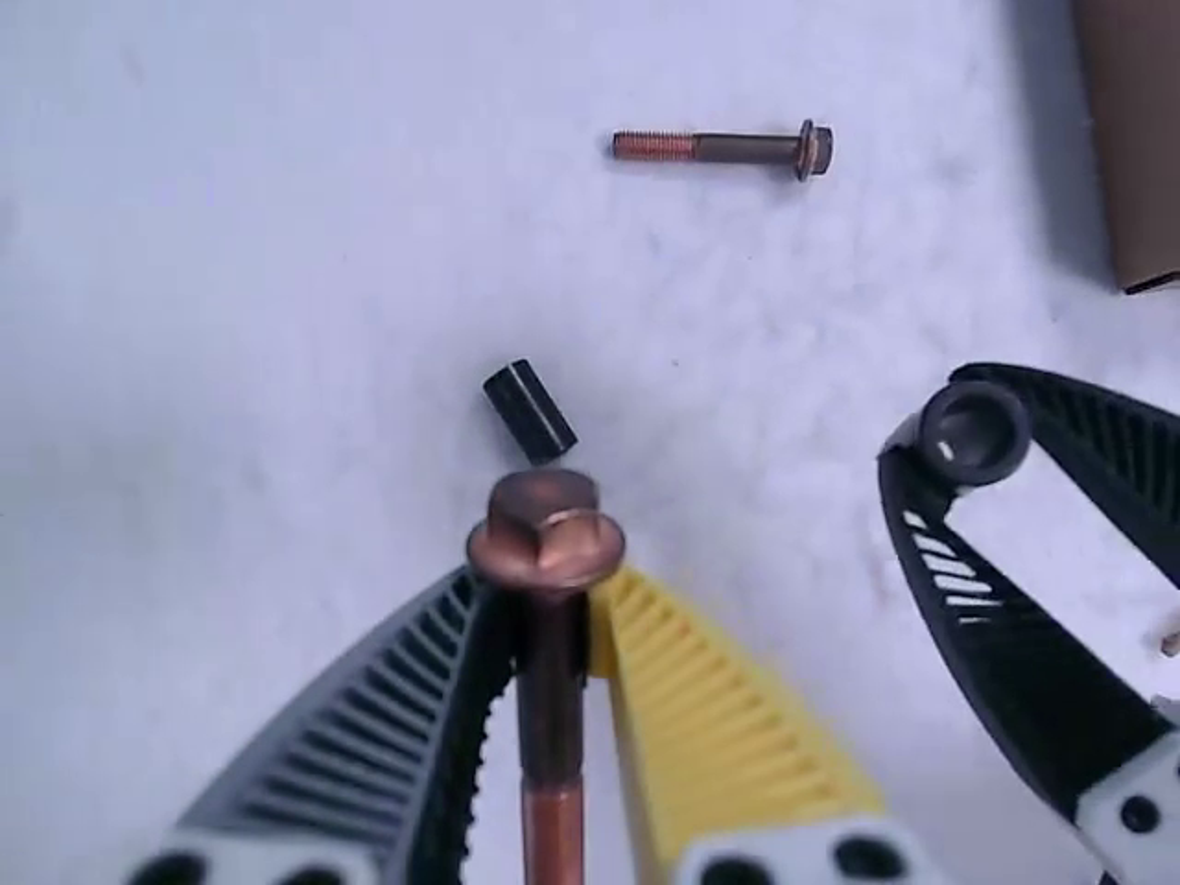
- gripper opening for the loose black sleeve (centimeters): 1.7
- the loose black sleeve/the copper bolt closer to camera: copper bolt
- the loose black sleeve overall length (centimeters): 3.5
